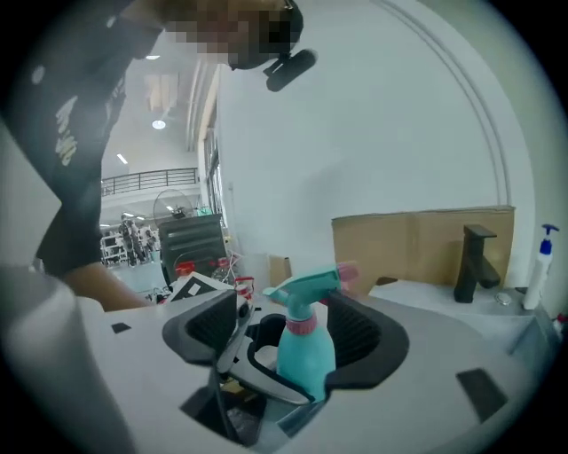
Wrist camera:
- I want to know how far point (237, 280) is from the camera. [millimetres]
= 698
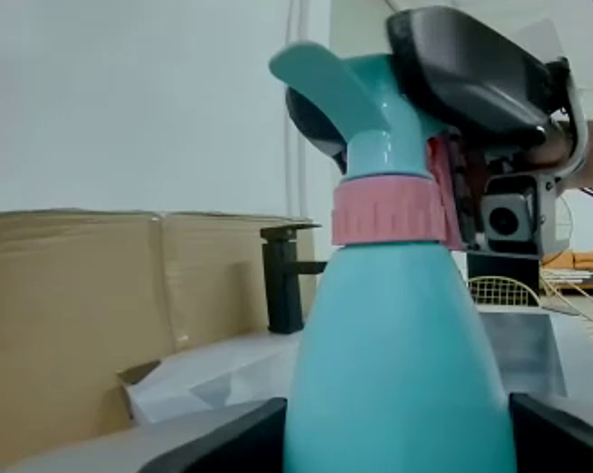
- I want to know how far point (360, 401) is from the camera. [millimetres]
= 63
